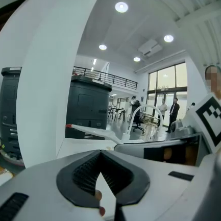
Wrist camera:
Need to know the nearer one: point <138, 84> or point <167, 102>.
In the depth comparison of point <138, 84> and point <167, 102>, the closer one is point <167, 102>.
From point <138, 115>, how far is point <142, 77>?
The actual distance between point <138, 115> and point <142, 77> is close to 4.83 meters.
What's the camera depth reading for point <138, 115>?
The camera is separated from point <138, 115> by 2.97 meters.
Find the depth of point <124, 83>.
From the lens, point <124, 83> is about 6.36 meters away.
Please report the distance between the lens and point <121, 72>.
Point <121, 72> has a depth from the camera of 6.10 meters.
I'd like to know the distance between point <167, 102> and point <138, 84>.
Straight-line distance, point <167, 102> to point <138, 84>: 2.94 meters.
What depth does the camera see point <142, 77> at?
The distance from the camera to point <142, 77> is 6.31 meters.
